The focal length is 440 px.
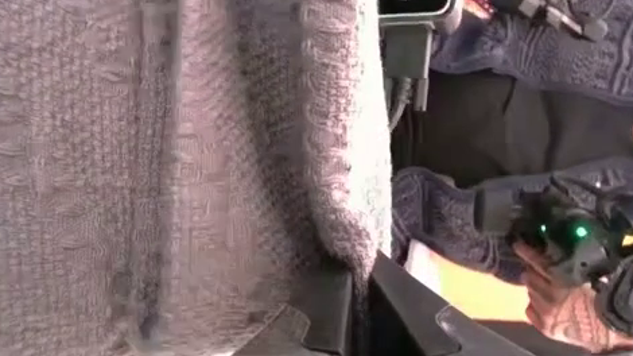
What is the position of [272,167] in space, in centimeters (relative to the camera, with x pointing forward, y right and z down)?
(11.7, -1.2, -0.3)

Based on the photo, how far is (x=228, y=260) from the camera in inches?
4.67

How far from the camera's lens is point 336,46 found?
0.324 feet

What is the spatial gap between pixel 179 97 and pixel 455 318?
0.086 metres

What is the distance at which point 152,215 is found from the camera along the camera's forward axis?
11.8 cm

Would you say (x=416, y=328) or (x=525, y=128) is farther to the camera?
(x=525, y=128)

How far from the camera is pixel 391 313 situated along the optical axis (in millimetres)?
74

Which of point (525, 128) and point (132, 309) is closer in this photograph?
point (132, 309)

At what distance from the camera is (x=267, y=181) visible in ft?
0.390

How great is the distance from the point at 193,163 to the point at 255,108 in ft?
0.073

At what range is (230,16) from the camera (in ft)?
0.390

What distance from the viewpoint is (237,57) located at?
11.9 centimetres

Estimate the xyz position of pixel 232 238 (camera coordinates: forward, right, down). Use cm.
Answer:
(11.9, -2.3, 1.6)

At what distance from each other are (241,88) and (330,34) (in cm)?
3.2

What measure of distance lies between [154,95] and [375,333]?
0.273ft

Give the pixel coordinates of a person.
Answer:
(513,84)

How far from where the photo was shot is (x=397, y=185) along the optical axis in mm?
580
